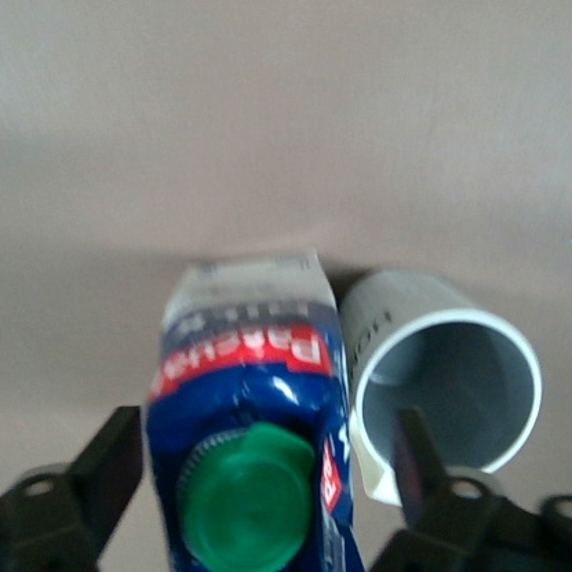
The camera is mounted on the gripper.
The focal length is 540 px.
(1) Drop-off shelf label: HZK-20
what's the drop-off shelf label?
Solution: HZK-20
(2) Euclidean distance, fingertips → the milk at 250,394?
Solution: 1.0 in
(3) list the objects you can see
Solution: A blue and white carton with a green cap, a white cup, and black gripper fingers.
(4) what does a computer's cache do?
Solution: It keeps frequently used data close at hand so it can be accessed faster.
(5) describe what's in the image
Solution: A close-up from above a gripper shows a blue carton with a green cap between its black fingers, next to a white cup on a plain light surface.
